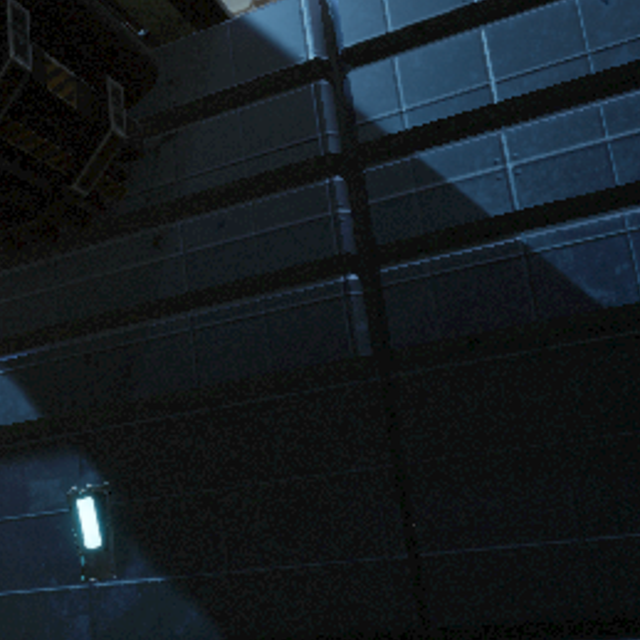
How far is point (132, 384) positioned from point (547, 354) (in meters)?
3.75

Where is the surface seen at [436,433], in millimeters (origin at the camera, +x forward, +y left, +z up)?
(6652, -945, -963)

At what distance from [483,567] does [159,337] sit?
11.6 feet

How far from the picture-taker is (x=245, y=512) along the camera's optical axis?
7.06 m

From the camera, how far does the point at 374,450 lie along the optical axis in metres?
6.79

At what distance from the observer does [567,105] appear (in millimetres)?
6813

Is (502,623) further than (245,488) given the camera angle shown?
No

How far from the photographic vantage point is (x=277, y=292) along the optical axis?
717 centimetres

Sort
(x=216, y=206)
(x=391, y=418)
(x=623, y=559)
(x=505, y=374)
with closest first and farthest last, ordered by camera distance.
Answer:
(x=623, y=559)
(x=505, y=374)
(x=391, y=418)
(x=216, y=206)

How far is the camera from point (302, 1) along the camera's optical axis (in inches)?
298

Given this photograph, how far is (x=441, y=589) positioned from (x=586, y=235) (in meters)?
3.02

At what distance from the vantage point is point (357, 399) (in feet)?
22.7

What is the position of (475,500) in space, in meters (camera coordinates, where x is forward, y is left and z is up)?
(6.45, -1.24, -1.47)

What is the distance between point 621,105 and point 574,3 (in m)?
0.97

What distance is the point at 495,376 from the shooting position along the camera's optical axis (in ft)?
21.6

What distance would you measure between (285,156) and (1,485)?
447 centimetres

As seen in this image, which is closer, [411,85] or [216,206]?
[411,85]

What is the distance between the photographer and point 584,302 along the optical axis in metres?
6.27

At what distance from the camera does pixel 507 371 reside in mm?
6563

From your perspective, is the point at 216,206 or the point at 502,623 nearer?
the point at 502,623

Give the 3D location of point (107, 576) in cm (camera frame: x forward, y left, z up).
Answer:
(739, 207, -250)

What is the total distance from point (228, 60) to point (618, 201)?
380cm

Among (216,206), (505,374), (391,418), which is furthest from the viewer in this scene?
(216,206)
